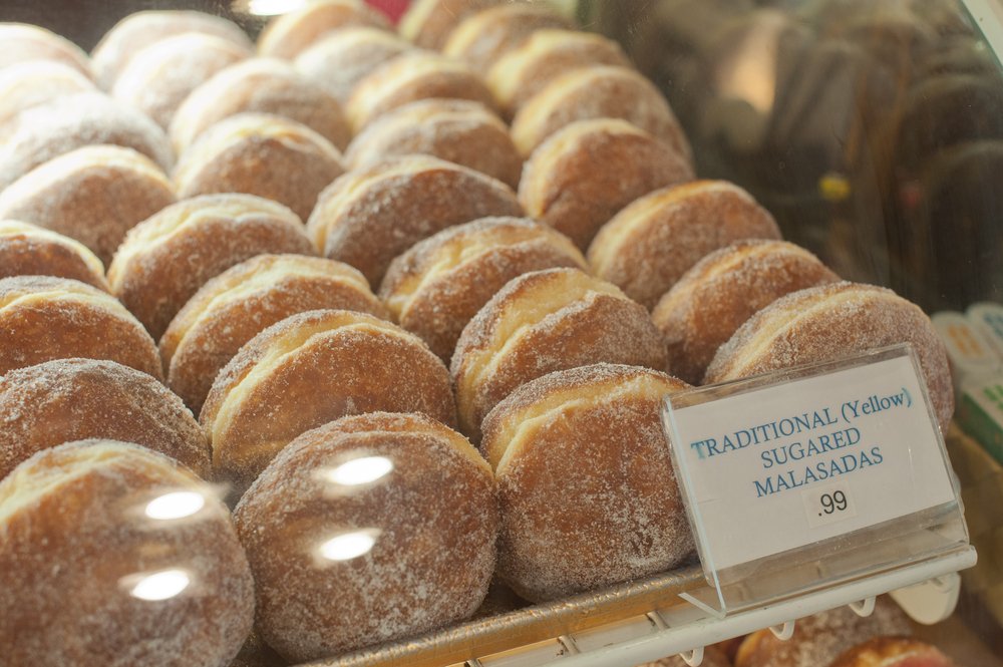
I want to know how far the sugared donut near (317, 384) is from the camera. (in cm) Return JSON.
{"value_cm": 51.2}
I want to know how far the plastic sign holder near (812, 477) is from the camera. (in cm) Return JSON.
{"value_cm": 49.8}
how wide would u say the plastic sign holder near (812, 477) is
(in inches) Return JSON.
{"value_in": 3.5}
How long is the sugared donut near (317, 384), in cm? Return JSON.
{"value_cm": 8.3}
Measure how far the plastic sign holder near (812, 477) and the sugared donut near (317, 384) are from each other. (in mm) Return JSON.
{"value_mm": 171}
